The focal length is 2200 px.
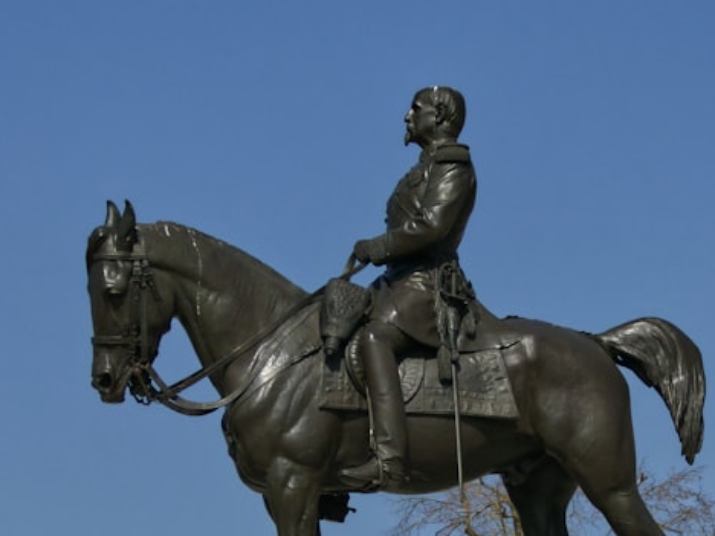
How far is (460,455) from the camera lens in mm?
12502

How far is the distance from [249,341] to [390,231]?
1.06m

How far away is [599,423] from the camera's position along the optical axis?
1275 centimetres

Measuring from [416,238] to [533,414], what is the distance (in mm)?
1232

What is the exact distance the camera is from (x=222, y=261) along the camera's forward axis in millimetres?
12908

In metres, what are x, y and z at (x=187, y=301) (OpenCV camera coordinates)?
(-0.99, 0.20, 12.85)

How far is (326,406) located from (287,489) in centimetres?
51

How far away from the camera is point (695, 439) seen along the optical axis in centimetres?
1314

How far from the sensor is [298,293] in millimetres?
13000

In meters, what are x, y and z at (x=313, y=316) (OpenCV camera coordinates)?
(-0.25, 0.28, 12.80)

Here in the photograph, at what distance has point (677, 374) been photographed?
522 inches

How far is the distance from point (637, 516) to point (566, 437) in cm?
66

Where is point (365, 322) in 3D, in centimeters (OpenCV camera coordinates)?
(5, 31, 1259)

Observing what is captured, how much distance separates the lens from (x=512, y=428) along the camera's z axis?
12763 millimetres

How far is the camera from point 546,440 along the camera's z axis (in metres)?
12.8

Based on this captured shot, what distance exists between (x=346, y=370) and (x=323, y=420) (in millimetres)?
322

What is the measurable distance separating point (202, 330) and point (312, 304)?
2.16ft

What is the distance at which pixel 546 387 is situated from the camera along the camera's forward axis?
1279 centimetres
